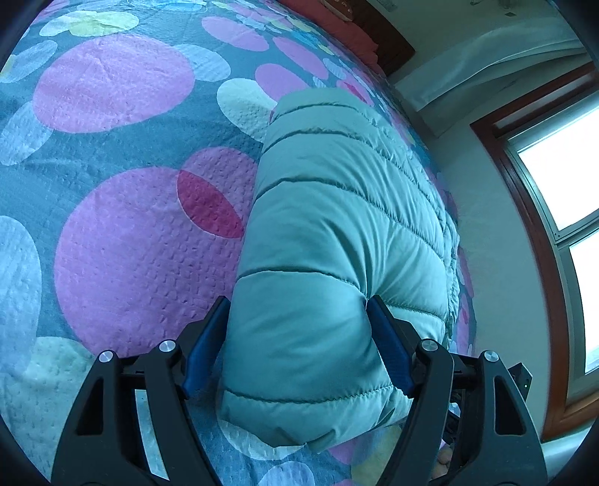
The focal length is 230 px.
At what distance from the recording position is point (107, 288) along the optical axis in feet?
0.27

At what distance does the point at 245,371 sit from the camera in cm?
8.1

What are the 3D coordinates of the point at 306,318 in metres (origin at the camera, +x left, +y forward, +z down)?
(-0.003, 0.088, 0.030)

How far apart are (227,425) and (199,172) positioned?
6.63 inches

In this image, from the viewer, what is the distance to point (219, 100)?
187mm

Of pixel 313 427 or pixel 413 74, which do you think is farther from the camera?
pixel 413 74

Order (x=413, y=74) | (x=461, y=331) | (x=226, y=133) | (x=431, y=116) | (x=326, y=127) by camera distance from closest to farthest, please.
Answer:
(x=326, y=127), (x=226, y=133), (x=461, y=331), (x=413, y=74), (x=431, y=116)

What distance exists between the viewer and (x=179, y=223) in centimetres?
12.8

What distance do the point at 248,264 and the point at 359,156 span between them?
0.10 meters

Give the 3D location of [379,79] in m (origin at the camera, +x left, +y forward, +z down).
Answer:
(-0.455, 1.015, -0.919)

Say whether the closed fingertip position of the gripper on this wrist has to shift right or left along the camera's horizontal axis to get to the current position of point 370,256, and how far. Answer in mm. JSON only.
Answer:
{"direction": "right", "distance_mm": 38}

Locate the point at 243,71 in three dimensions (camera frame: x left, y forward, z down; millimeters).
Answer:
(72, 230, -218)

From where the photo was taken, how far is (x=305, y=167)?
0.13 metres

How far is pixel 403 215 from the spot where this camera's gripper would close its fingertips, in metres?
0.09

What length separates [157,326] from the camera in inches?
3.72

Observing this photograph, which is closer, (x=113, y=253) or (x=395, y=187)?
(x=113, y=253)

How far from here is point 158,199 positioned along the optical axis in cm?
12.4

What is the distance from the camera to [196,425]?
0.09m

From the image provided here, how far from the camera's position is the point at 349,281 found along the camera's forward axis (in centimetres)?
10.4

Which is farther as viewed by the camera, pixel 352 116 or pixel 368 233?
pixel 352 116

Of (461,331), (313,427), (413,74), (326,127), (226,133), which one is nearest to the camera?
(313,427)

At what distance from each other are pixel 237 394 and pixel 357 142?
16.4 cm

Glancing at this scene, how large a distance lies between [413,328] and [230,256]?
11.4cm

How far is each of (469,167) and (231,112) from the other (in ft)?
3.10

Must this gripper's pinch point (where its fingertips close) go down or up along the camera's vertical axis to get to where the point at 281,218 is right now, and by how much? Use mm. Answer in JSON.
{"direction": "up", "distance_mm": 46}

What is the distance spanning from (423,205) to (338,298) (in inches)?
5.00

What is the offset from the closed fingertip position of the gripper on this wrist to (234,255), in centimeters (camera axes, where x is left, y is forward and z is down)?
(4.2, 1.6, -2.6)
